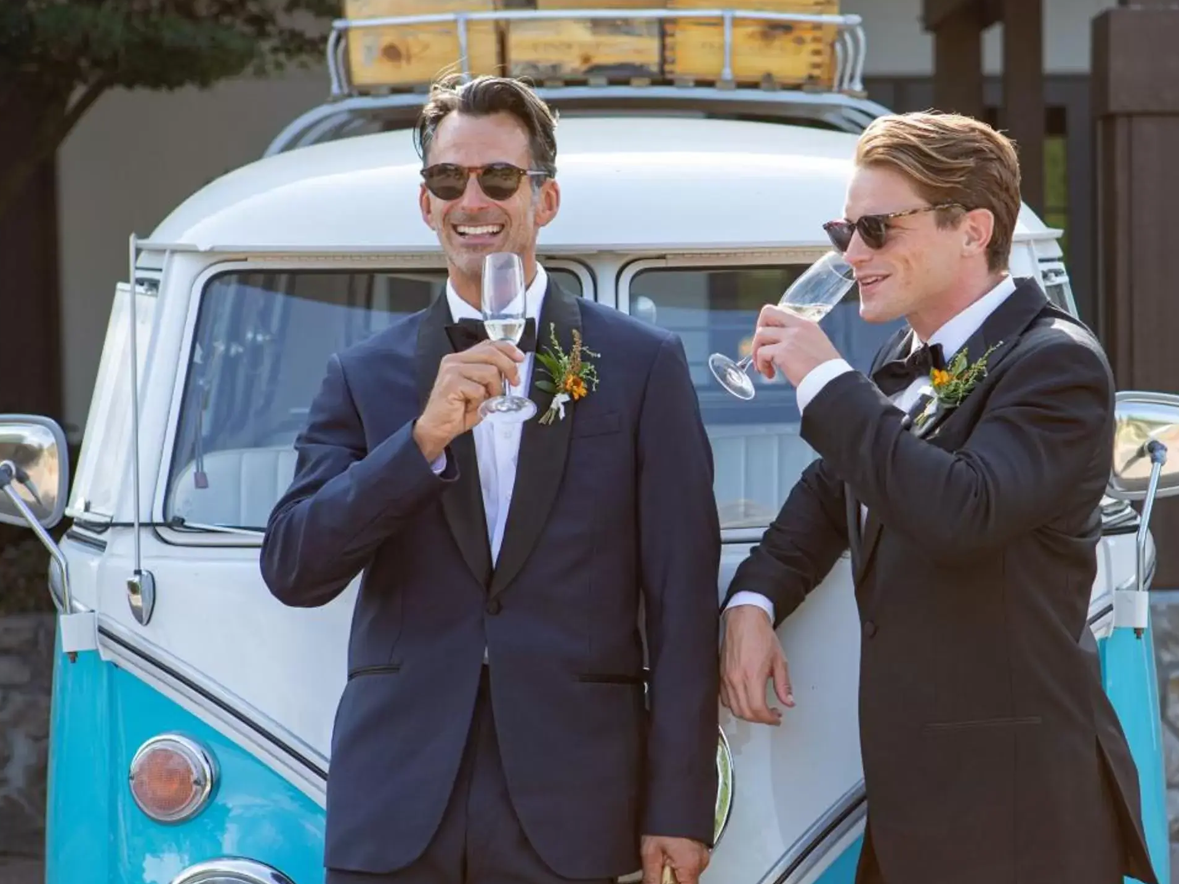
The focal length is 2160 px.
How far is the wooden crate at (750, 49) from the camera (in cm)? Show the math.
Opposite edges: (664, 47), (835, 55)
True span ~ 37.5 cm
Span in pixels = sqrt((835 - 664)**2 + (55 - 47)**2) = 171 px
Distance = focal length * true span / span in pixels = 2160 * 37.5 / 171 = 473.7 cm
